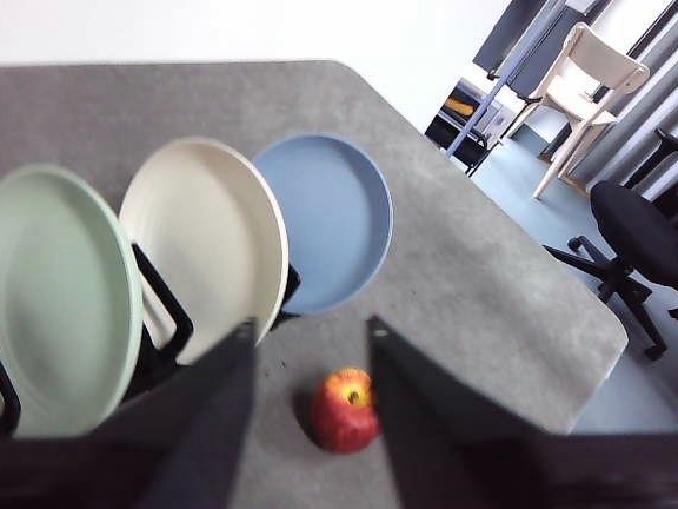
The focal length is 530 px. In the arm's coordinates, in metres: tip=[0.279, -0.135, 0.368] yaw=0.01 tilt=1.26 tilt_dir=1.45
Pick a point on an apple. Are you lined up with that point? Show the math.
Apple: at (344, 410)
Spot straight below the gripper: below the image
Offset right in the image: about 0.153 m
Offset up in the image: about 0.184 m
Image right, in the arm's axes = (cos(yaw), sin(yaw)) = (cos(0.01), sin(0.01)) = (1.000, 0.010)
Image up, in the arm's axes = (-sin(yaw), cos(yaw)) = (-0.010, 1.000)
Move = offset right * image right + offset up * image up = 0.153 * (1.000, 0.010) + 0.184 * (-0.010, 1.000) = (0.151, 0.186) m
Target = tip + move = (0.279, -0.135) + (0.151, 0.186) = (0.430, 0.051) m
Length of the move = sqrt(0.151^2 + 0.186^2) = 0.240 m
Lined up (within 0.02 m)? 0.240 >= 0.02, so no
